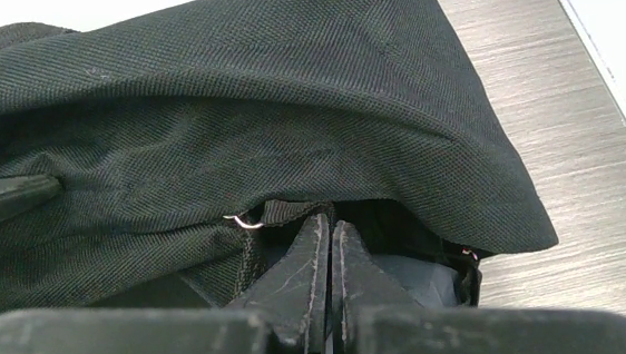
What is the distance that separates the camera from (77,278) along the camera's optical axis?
6.38 inches

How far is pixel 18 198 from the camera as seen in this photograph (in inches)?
6.05

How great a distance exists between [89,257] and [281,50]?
9.2cm

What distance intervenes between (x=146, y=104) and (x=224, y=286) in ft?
0.209

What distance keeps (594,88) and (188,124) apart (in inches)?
20.14

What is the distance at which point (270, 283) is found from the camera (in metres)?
0.094

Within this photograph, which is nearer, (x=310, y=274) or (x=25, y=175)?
(x=310, y=274)

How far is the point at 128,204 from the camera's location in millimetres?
158

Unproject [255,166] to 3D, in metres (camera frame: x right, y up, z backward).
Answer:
(-0.018, 0.003, -0.153)

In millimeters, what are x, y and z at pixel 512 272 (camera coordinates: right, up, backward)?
(187, -89, -439)

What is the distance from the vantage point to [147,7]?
0.665 meters

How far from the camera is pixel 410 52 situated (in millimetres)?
153

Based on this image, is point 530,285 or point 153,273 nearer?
point 153,273

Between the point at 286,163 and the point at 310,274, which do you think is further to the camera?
the point at 286,163

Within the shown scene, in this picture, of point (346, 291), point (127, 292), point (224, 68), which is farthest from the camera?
point (127, 292)

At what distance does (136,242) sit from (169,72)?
57mm

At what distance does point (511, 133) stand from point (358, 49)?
412 millimetres

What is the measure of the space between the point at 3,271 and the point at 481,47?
1.775ft

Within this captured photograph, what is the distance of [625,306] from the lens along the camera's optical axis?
407 mm

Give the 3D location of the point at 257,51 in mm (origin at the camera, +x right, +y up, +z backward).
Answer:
(-16, 37, -143)

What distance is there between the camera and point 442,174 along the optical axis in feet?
0.469

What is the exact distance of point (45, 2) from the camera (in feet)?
2.099

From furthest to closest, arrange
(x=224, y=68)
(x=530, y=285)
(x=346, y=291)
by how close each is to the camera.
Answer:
(x=530, y=285)
(x=224, y=68)
(x=346, y=291)
